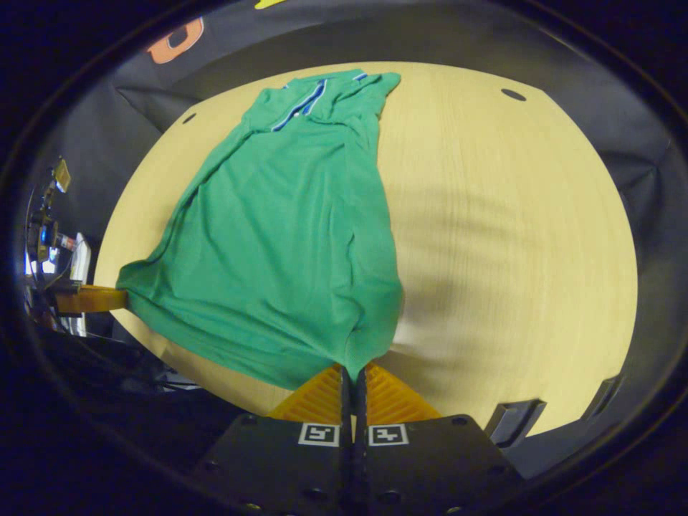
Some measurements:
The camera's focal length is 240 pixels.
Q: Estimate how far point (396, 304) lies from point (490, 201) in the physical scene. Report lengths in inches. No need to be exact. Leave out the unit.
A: 5
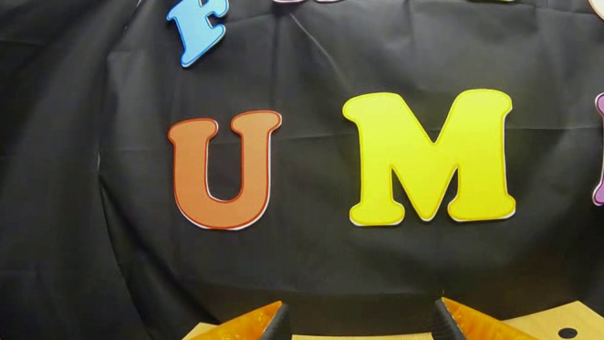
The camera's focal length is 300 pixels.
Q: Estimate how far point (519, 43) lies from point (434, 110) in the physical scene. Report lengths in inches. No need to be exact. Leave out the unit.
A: 10
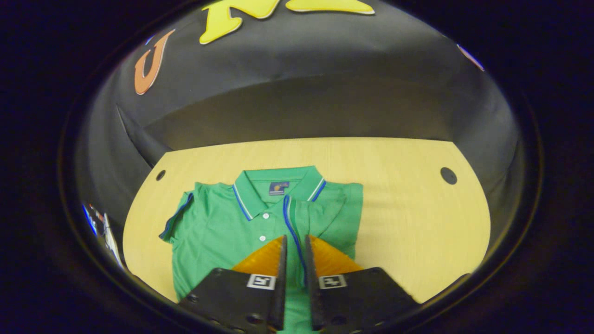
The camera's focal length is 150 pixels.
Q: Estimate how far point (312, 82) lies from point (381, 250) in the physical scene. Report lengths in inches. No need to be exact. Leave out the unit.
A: 13
